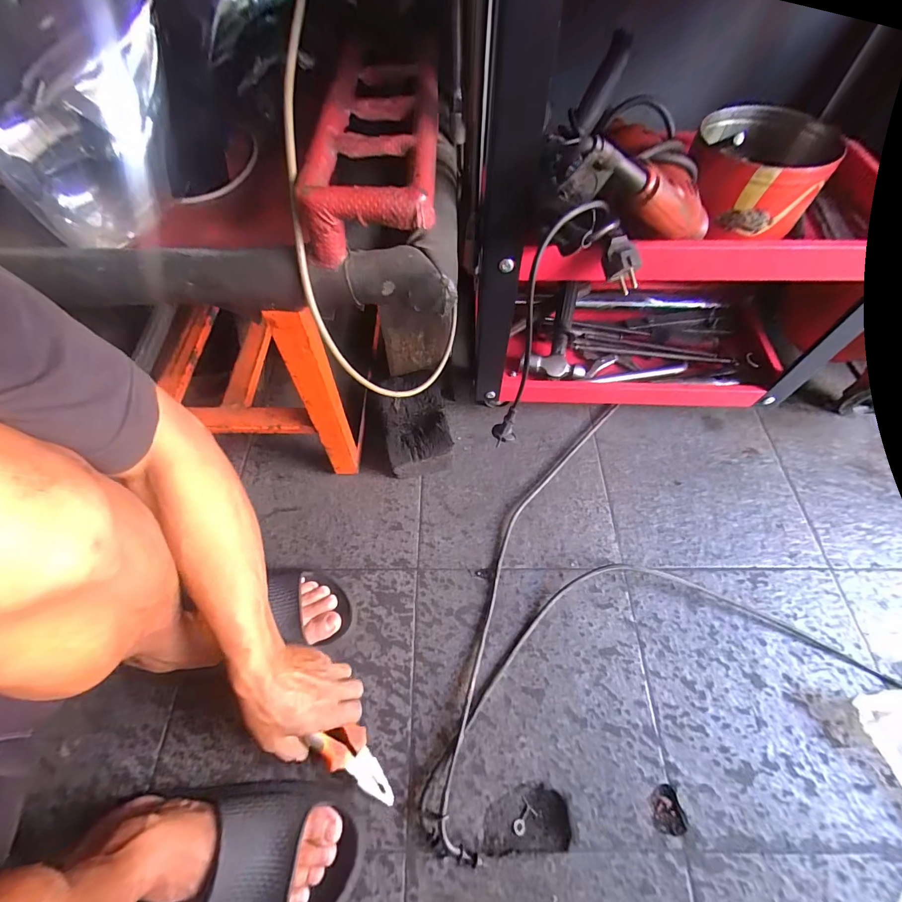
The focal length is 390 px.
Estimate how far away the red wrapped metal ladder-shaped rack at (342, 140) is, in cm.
35.7
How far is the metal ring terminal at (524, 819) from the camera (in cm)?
44.7
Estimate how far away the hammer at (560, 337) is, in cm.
66.6
